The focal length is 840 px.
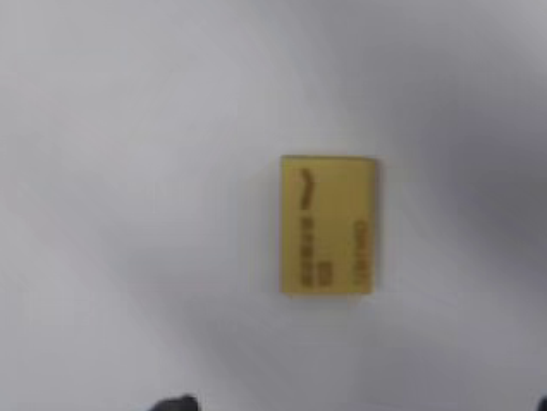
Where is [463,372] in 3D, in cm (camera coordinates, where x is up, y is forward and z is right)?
(-4.3, 21.4, 4.9)

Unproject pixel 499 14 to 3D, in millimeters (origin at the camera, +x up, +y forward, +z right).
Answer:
(47, 205, 55)

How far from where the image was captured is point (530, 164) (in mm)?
209

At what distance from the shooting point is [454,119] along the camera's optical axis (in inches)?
8.18

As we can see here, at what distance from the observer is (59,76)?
20.8cm

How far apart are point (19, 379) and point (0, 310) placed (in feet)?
0.058

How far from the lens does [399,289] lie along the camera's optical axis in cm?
21.2

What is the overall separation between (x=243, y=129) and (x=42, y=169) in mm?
49

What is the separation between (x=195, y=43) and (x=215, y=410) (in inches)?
3.59

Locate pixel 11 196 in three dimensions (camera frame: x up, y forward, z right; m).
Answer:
(0.002, 0.211, -0.063)

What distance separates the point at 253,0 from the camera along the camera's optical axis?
0.676 ft

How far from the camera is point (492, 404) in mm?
215

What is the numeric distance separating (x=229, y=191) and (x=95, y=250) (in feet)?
0.117

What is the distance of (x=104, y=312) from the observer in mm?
213

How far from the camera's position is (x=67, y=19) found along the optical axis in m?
0.207

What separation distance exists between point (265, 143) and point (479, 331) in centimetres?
7.2

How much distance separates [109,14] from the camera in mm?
207

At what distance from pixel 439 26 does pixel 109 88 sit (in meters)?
0.081
